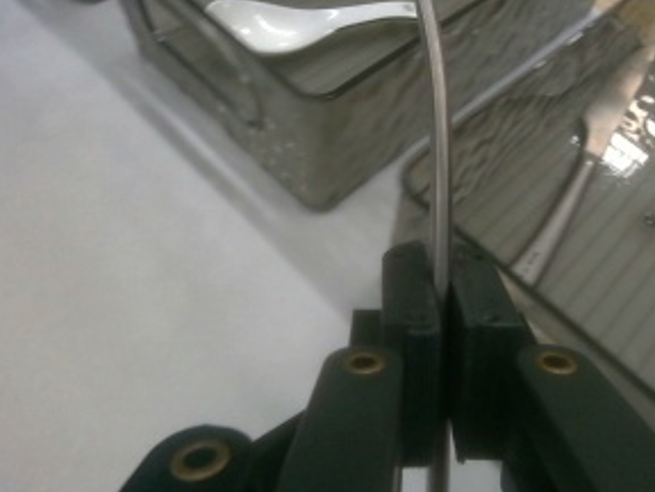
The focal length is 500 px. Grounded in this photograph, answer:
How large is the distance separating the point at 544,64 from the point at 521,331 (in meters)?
0.153

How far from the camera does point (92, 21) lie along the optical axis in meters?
0.297

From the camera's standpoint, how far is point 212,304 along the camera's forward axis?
21.6cm

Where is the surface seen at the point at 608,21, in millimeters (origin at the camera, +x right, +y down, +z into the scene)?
(126, -101, 208)

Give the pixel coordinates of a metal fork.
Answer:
(440,144)

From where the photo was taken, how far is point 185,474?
0.183 feet

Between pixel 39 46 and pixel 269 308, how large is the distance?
0.200 meters

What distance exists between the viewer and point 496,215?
23.8cm

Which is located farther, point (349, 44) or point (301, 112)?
point (349, 44)

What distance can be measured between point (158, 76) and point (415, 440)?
0.843 ft

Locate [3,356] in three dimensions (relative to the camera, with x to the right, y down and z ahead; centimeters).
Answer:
(-12.4, 4.3, 20.6)

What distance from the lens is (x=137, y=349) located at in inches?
8.16

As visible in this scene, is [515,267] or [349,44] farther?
[349,44]

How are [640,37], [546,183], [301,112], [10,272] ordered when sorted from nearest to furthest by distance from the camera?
1. [301,112]
2. [10,272]
3. [546,183]
4. [640,37]

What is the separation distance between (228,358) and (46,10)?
0.770 ft

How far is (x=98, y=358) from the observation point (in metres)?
0.206

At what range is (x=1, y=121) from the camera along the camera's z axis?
261 mm

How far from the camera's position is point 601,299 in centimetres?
21.7
